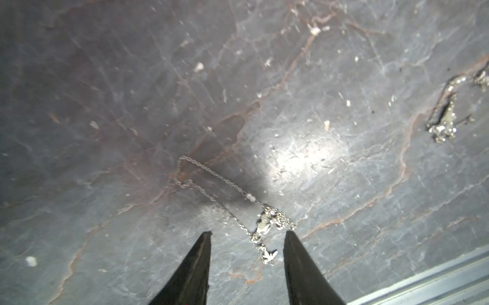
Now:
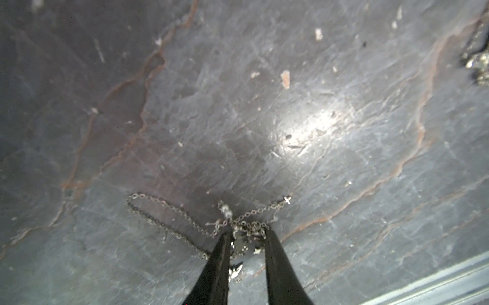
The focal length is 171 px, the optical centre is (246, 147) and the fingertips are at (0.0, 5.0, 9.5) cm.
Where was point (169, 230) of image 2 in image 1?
[232, 217]
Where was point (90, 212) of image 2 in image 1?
[181, 197]
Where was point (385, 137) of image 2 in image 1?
[381, 168]
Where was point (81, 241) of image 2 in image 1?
[167, 218]
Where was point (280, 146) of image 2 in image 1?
[317, 165]
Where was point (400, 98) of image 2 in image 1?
[391, 145]
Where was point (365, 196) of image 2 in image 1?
[367, 207]
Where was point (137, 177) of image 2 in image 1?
[222, 175]
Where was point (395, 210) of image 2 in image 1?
[386, 220]
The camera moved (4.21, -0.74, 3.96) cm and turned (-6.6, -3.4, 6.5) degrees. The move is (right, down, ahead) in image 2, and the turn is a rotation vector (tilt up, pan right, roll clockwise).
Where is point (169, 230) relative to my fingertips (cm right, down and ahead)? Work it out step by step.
In image 1: (232, 217)
Lens distortion: small
With the camera's turn undone = (232, 217) rotated by (6.6, 3.4, -6.5) degrees = (249, 195)
Disparity in x = 249 - 169 = 80 px
Pixels from centre = 249 - 246 = 3 px
Depth = (focal length * move right - pixels from centre * move ahead) / disparity = (171 * 4.21 - 3 * 3.96) / 80 = (719.91 - 11.88) / 80 = 708.03 / 80 = 8.9 cm
Right of the camera ≈ -4.0 cm
Down from the camera ≈ 4.0 cm
From the fingertips = (right, down, depth) - fingertips = (-4.0, 4.0, 8.9) - (0.0, 5.0, 9.5) = (-4.0, -1.0, -0.6) cm
Between the fingers? maybe
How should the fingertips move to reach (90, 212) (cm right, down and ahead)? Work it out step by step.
In image 1: (181, 197)
Lens distortion: small
With the camera's turn undone = (181, 197) rotated by (6.6, 3.4, -6.5) degrees = (199, 182)
Disparity in x = 199 - 90 = 109 px
Pixels from centre = 199 - 246 = -47 px
Depth = (focal length * move right - pixels from centre * move ahead) / disparity = (171 * 4.21 - (-47) * 3.96) / 109 = (719.91 - (-186.12)) / 109 = 906.03 / 109 = 8.3 cm
Right of the camera ≈ -7.6 cm
Down from the camera ≈ 3.0 cm
From the fingertips = (right, down, depth) - fingertips = (-7.6, 3.0, 8.3) - (0.0, 5.0, 9.5) = (-7.6, -2.0, -1.2) cm
Between the fingers? no
